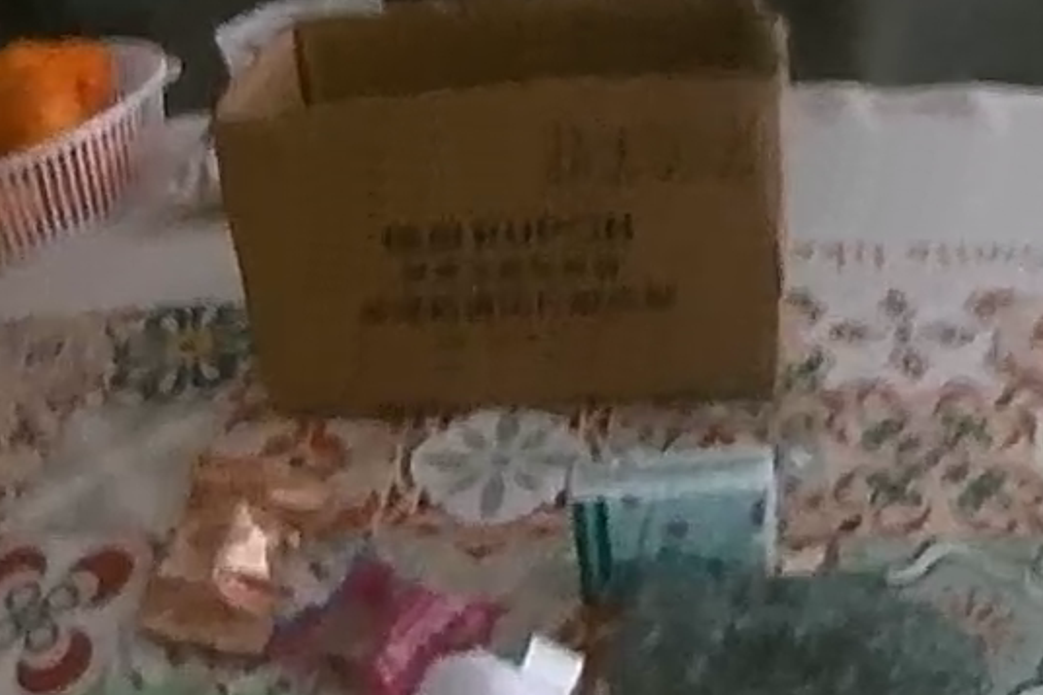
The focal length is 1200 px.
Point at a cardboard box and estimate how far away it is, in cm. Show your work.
Pixel: (495, 199)
Edges: (228, 209), (780, 186)
Size in pixels = √((780 - 228)² + (209 - 186)²) = 552 px
Actual size ≈ 23.0 cm
Distance from the camera = focal length · actual size / size in pixels = 1200 · 23.0 / 552 = 50.0 cm
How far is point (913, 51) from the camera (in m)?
0.859
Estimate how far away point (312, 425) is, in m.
0.549
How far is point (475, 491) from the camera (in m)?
0.506
